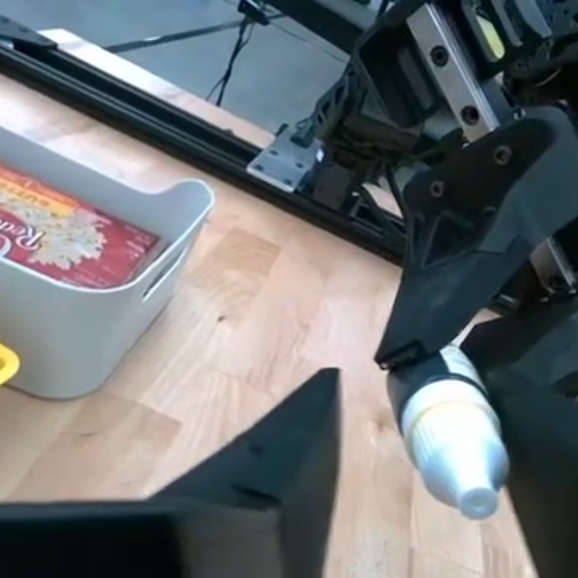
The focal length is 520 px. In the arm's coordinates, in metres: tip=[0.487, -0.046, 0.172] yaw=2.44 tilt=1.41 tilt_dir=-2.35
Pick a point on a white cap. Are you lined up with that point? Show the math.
White cap: at (453, 434)
Going straight down, the gripper lands at: (412, 385)
Offset right in the picture ≈ 0.001 m
Offset up in the picture ≈ -0.023 m
Picture right, in the arm's axes = (cos(yaw), sin(yaw)) = (cos(2.44), sin(2.44)) = (-0.764, 0.645)
Picture up, in the arm's axes = (-sin(yaw), cos(yaw)) = (-0.645, -0.764)
Move = offset right · picture right + offset up · picture up = 0.001 · (-0.764, 0.645) + (-0.023) · (-0.645, -0.764) = (0.014, 0.018) m
Target = tip + move = (0.487, -0.046) + (0.014, 0.018) = (0.501, -0.028) m
Length of the move = √(0.014² + 0.018²) = 0.023 m
Lined up (within 0.02 m)? 0.023 ≥ 0.02, so no
